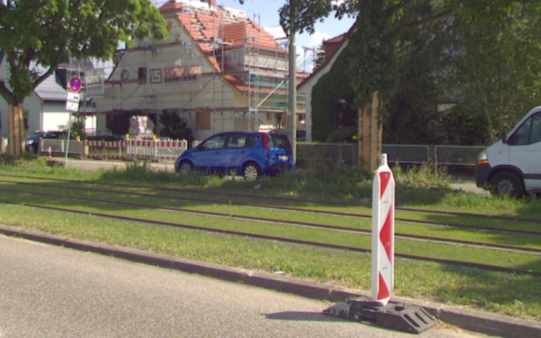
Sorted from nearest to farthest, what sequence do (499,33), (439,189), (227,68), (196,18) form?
(439,189) → (499,33) → (227,68) → (196,18)

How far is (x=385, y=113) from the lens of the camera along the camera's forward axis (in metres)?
16.7

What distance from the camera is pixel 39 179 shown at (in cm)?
2092

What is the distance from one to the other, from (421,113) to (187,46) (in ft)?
57.1

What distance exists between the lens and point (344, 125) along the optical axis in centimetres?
3073

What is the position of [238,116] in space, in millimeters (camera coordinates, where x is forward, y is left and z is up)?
(37347, 1889, 2968)

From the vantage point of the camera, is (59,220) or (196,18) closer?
(59,220)

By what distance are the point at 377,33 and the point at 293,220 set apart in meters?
7.10

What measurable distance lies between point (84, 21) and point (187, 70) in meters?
10.9

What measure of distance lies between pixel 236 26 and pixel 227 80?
5.46m

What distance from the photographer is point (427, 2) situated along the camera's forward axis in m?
23.4

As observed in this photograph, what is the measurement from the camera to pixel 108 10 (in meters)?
27.6

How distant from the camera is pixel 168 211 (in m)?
12.4

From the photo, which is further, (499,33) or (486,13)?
(499,33)

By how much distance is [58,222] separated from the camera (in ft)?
34.8

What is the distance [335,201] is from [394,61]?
443cm

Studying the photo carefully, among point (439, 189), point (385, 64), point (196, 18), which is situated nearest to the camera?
point (439, 189)

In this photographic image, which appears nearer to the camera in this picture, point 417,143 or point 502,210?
point 502,210

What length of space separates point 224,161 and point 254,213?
728 cm

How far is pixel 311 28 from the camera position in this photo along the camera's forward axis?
1943 centimetres

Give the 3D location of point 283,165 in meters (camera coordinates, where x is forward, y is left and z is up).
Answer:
(19.07, -0.35, 0.11)

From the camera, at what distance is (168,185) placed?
18.4 metres

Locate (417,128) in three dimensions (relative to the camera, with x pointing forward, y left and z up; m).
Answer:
(25.32, -5.59, 1.53)
